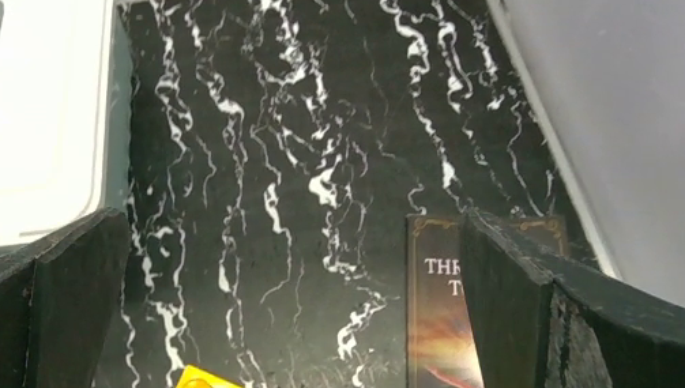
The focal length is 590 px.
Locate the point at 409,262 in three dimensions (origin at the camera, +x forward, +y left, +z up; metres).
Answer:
(0.555, -0.061, -0.062)

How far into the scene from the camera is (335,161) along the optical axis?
603 mm

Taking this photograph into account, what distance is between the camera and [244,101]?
0.63 metres

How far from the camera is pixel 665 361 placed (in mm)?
65

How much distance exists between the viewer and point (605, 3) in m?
0.53

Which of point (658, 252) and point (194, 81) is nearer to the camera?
point (658, 252)

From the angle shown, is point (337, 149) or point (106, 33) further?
point (337, 149)

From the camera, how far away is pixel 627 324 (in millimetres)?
76

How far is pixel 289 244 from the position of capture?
56.6cm

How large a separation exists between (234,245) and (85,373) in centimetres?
44.2

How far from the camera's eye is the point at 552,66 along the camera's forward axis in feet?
2.09

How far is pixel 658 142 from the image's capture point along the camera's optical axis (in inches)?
19.52

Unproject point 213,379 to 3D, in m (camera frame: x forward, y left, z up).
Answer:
(0.429, 0.093, -0.132)

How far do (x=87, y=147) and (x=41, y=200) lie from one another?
49 millimetres

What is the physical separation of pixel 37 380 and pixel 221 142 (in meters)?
0.52

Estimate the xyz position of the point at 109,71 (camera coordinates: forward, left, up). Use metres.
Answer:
(0.469, 0.191, 0.100)

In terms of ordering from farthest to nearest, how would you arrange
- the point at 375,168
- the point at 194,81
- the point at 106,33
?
the point at 194,81, the point at 375,168, the point at 106,33

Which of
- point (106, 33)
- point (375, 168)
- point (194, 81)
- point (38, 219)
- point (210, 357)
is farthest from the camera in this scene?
point (194, 81)

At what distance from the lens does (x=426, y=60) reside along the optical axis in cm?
65.5

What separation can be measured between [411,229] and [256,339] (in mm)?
174

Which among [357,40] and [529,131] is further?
[357,40]

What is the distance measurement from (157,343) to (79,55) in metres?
0.26

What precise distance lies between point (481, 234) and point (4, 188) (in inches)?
15.58
